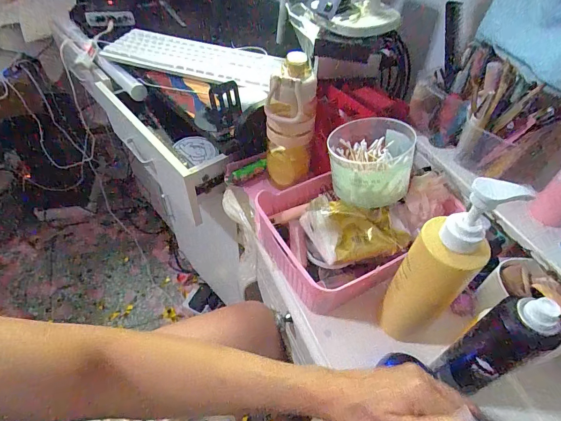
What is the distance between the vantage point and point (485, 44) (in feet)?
1.745

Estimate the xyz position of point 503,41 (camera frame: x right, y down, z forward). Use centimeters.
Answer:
(32.6, -24.6, 49.1)

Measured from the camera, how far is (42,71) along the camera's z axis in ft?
3.392

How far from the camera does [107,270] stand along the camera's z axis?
132.2cm

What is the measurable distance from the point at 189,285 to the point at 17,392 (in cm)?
106.6

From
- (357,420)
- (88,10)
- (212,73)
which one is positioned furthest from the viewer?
(88,10)

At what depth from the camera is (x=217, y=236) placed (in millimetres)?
1503

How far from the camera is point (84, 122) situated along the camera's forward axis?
1114mm

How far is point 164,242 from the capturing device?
142.1 cm

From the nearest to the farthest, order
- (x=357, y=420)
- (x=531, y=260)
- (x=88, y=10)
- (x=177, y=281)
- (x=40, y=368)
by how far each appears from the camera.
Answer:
1. (x=40, y=368)
2. (x=357, y=420)
3. (x=531, y=260)
4. (x=88, y=10)
5. (x=177, y=281)

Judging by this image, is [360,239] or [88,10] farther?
[88,10]

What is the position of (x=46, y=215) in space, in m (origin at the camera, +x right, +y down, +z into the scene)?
(-0.980, 0.023, 1.408)

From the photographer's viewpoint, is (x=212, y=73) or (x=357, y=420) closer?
(x=357, y=420)

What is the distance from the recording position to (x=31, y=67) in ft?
3.326

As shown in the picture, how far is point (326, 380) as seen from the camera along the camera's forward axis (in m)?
0.310

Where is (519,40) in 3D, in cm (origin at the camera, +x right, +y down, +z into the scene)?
(33.0, -23.5, 46.4)

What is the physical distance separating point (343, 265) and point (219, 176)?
0.990 feet

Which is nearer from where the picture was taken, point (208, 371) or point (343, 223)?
point (208, 371)

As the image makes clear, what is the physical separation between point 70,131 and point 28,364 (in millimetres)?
1105

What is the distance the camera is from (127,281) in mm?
1293

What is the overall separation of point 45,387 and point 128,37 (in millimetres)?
811

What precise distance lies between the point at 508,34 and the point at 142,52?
0.714 m
